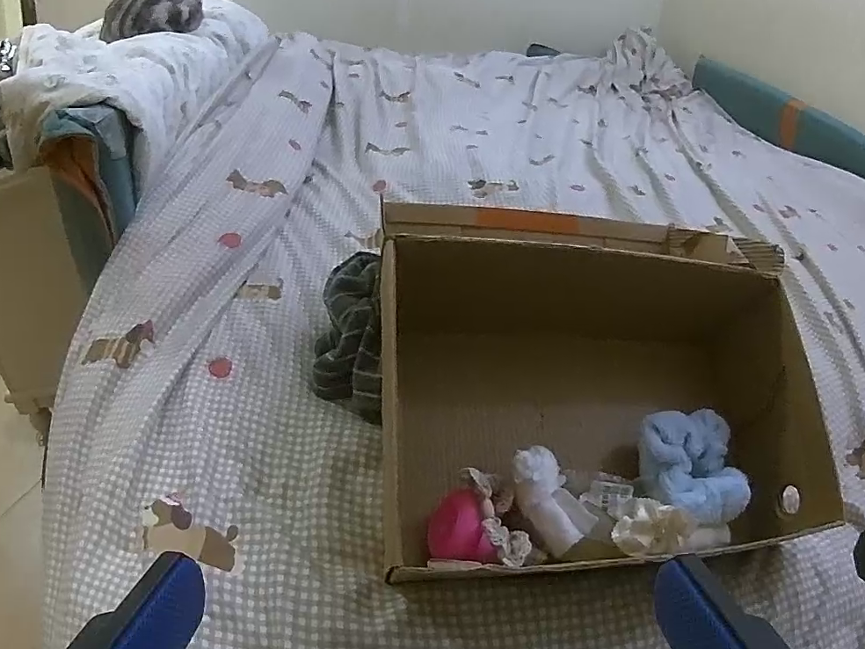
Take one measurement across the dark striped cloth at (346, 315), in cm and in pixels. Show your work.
Real span ≈ 12.4 cm
Opposite edges: (346, 258), (346, 407)
Span in the image = 407 - 258 = 149 px
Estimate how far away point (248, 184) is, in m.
0.59
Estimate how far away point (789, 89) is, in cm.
107.5
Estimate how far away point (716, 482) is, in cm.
32.0
